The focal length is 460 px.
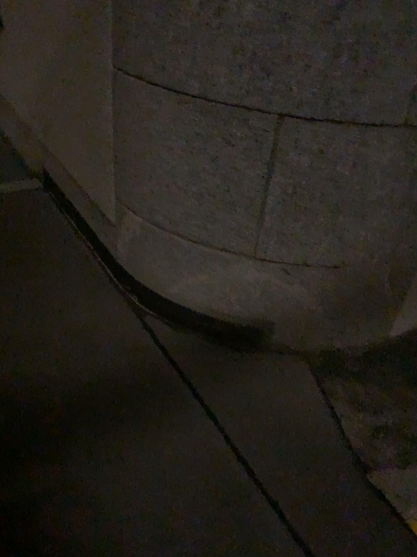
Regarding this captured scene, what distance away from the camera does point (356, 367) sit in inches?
74.1

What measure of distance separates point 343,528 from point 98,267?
5.00 ft

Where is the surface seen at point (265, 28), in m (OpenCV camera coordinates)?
(0.16, -0.66, 1.25)

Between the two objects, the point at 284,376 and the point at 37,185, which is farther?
the point at 37,185

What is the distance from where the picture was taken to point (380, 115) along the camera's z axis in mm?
1344

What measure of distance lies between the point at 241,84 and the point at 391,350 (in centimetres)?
130

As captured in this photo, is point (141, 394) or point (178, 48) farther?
point (141, 394)

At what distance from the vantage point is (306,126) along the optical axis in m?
1.37

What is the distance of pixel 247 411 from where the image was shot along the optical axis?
5.40ft

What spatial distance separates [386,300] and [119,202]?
1175mm

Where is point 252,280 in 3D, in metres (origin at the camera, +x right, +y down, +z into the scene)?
(0.17, 0.03, 1.73)

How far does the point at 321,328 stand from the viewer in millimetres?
1853

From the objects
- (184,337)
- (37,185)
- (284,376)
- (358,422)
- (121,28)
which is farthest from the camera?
(37,185)

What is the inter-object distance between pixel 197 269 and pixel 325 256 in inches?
19.0

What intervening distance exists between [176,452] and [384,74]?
4.26ft

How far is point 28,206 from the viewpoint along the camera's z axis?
2652 millimetres

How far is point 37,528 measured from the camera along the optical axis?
1274 mm

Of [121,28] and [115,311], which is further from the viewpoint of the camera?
[115,311]

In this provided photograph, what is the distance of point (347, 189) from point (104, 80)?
0.99 meters

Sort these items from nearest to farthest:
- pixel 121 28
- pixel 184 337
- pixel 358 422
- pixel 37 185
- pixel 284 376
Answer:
1. pixel 121 28
2. pixel 358 422
3. pixel 284 376
4. pixel 184 337
5. pixel 37 185

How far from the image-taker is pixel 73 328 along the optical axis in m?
1.91

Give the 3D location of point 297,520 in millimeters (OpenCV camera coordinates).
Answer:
(263, 724, 1347)

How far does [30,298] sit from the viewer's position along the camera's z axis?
2035 mm
